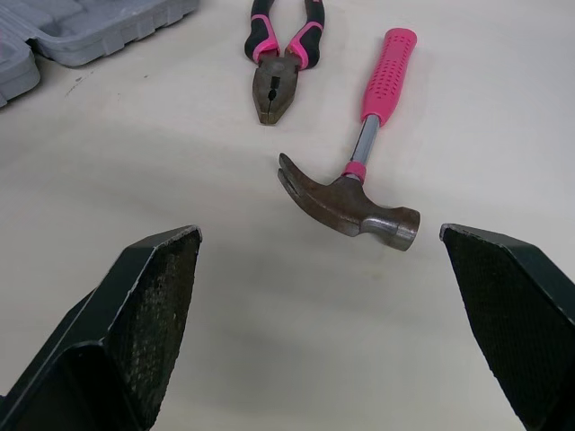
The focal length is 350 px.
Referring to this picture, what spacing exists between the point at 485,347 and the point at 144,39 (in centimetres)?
26.8

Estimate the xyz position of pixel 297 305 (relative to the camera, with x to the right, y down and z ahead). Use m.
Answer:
(0.004, 0.037, 0.147)

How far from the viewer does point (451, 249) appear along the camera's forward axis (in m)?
0.10

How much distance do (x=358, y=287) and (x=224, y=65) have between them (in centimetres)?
17.1

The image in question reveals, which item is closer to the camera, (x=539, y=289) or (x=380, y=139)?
(x=539, y=289)

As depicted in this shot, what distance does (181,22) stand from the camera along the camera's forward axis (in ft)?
0.85

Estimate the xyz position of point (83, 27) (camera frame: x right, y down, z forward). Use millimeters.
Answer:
(-138, -128, 238)

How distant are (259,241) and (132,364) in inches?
4.20

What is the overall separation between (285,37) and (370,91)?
85mm

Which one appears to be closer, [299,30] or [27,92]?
[27,92]

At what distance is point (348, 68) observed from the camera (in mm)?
247

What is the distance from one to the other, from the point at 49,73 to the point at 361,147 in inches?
7.71

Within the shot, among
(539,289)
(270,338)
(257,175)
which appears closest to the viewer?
(539,289)

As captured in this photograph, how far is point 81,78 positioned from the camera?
0.22 meters

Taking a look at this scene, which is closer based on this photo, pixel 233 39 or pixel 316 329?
pixel 316 329

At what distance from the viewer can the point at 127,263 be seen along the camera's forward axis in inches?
2.66

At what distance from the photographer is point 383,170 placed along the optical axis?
0.649 feet

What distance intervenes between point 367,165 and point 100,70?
17.8 cm

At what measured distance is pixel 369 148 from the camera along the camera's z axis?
20.2 centimetres

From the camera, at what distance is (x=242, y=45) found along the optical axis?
9.87 inches

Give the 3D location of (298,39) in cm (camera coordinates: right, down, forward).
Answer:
(0.8, -11.9, 23.7)

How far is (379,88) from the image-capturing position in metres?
0.22

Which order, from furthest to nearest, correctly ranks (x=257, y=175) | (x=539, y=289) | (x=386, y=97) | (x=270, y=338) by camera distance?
1. (x=386, y=97)
2. (x=257, y=175)
3. (x=270, y=338)
4. (x=539, y=289)
